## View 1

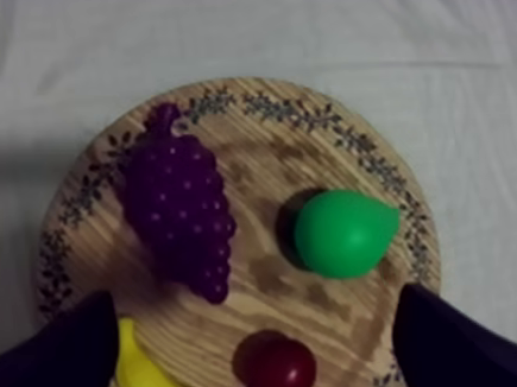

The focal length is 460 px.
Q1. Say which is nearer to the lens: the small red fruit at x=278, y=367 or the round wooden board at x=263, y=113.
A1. small red fruit

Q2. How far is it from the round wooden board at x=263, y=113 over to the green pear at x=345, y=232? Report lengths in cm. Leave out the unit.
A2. 11.3

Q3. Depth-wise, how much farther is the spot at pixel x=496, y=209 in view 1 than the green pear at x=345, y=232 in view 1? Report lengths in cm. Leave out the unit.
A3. 11.1

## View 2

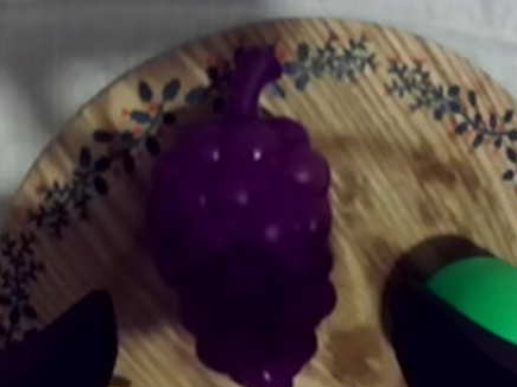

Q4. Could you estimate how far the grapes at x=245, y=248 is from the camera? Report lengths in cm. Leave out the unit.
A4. 14.5

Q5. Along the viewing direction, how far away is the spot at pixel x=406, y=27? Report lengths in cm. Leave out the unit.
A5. 20.1

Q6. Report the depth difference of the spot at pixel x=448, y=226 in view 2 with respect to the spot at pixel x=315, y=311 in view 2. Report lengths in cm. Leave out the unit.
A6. 5.6

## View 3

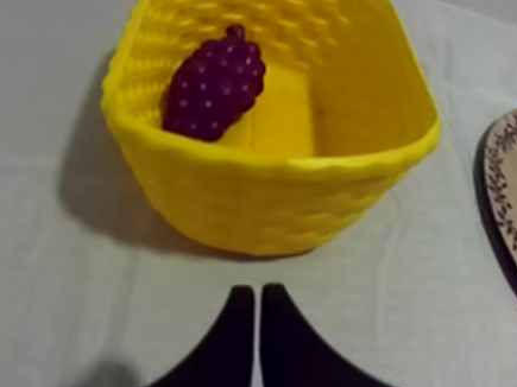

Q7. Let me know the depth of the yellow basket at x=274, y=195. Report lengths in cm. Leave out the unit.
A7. 23.0

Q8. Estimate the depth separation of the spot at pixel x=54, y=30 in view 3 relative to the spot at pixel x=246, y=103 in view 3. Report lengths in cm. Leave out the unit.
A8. 7.9

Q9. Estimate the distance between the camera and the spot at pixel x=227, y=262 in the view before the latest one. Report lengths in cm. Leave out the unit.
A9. 14.6

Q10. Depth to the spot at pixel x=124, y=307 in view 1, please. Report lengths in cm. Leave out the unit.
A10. 31.8

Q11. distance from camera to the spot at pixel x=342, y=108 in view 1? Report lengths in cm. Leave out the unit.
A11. 37.0

